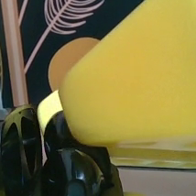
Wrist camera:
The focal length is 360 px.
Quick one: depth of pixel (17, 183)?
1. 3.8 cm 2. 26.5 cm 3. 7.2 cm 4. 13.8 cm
3.
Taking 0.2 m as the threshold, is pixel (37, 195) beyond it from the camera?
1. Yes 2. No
2.
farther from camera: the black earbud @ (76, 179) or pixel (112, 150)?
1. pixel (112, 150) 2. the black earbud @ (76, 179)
1.
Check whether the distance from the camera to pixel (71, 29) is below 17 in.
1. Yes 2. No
2.
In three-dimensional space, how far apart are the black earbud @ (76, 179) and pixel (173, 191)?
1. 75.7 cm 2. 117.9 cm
1.
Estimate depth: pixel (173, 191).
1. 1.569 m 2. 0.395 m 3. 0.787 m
3.
